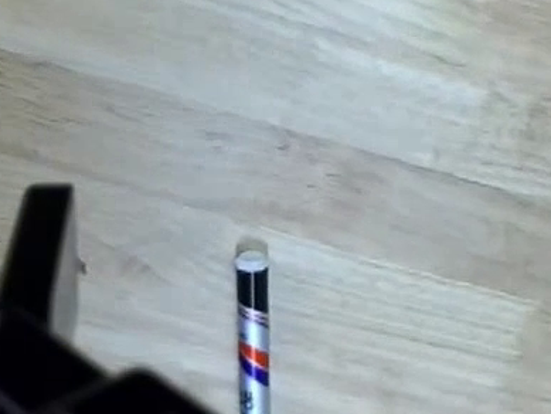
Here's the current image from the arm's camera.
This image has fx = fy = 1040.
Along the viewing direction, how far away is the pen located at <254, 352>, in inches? The camera is 20.6 inches from the pen located at <254, 352>.
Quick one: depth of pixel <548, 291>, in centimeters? Roughly 53.2 centimeters.
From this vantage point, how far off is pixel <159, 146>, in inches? That's 19.5 inches.
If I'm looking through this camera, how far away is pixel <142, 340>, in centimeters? Close to 53.6 centimeters.
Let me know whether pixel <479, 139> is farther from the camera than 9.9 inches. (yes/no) yes
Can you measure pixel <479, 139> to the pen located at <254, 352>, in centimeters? I get 15.0 centimeters.
